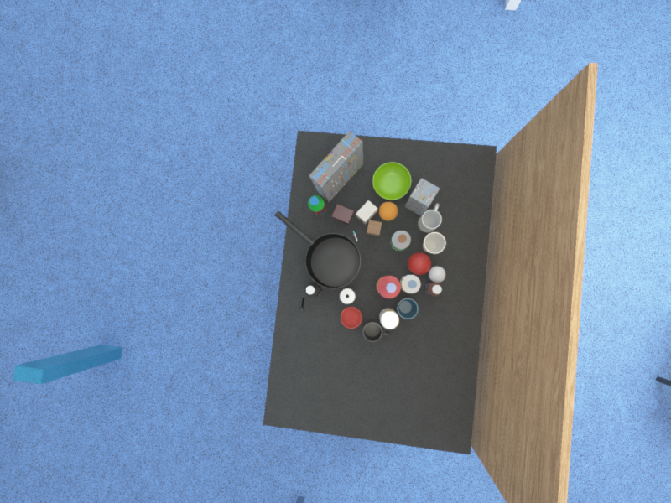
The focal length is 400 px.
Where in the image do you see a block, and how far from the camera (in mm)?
(366, 212), 1476 mm

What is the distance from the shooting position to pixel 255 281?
2.274m

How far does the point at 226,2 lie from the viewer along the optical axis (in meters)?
2.410

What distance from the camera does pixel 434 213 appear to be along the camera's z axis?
1.448 m

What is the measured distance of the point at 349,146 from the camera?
51.03 inches

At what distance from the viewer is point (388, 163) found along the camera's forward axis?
1.499 metres

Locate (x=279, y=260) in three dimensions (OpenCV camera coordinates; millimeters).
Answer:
(-319, 50, 2271)

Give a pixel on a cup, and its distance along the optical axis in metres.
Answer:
(408, 308), 1.493 metres

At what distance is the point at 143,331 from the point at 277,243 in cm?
93.5

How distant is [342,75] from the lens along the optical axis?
2319 mm

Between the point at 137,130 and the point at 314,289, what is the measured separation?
5.689 feet

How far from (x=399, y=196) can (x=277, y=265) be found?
1002mm

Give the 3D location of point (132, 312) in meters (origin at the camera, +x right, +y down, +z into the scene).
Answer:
(-1.188, 0.355, 2.320)

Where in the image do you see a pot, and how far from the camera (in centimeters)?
(329, 256), 153.1 centimeters

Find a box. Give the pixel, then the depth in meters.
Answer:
(338, 166), 1.294 meters

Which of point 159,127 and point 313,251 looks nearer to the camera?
point 313,251

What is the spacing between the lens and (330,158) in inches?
51.12

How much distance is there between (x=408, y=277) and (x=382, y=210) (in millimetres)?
270

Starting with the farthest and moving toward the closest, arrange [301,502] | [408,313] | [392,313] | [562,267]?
[301,502]
[408,313]
[392,313]
[562,267]

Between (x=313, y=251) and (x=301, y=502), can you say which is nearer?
(x=313, y=251)

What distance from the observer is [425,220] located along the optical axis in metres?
1.512
